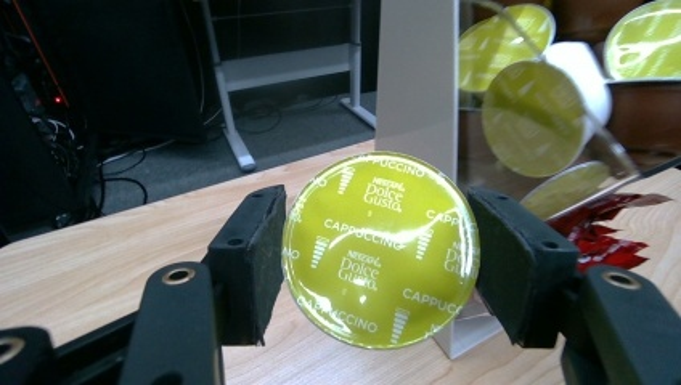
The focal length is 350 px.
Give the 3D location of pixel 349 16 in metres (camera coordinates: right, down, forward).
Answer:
(0.051, -0.860, 1.698)

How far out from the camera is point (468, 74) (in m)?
0.182

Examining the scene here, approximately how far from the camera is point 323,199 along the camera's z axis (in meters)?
0.090

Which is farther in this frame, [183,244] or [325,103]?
[325,103]

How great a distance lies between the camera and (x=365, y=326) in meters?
0.083

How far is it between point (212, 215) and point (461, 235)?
1.204ft

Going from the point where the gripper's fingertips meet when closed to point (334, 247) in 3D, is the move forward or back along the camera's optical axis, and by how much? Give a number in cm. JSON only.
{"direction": "back", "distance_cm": 2.6}

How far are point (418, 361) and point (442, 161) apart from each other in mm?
164

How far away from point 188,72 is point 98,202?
0.613m

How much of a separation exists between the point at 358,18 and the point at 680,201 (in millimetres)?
1527

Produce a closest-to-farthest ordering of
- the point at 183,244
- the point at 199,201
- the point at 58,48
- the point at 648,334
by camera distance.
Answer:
1. the point at 648,334
2. the point at 183,244
3. the point at 199,201
4. the point at 58,48

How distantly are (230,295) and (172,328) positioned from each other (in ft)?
0.060

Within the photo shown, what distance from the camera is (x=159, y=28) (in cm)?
124.3

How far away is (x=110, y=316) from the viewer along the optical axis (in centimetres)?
30.2

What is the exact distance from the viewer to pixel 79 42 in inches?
52.00

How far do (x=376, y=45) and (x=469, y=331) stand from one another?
184.2 centimetres

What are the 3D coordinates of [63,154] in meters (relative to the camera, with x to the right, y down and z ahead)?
(-1.023, -0.138, 1.280)

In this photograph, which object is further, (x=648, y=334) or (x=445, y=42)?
(x=445, y=42)

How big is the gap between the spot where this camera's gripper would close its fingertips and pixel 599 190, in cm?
9.8

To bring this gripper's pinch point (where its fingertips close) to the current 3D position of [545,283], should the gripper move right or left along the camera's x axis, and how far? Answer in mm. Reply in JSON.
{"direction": "right", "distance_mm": 30}

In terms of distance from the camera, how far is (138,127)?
154.0 centimetres

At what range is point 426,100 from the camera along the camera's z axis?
205mm

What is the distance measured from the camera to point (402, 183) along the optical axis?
88mm

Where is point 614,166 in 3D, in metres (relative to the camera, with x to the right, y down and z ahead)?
(0.103, -0.010, 0.129)

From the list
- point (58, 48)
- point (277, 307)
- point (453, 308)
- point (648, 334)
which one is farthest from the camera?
point (58, 48)

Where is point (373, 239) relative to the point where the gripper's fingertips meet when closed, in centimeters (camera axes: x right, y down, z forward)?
(-0.2, 0.5, -2.7)
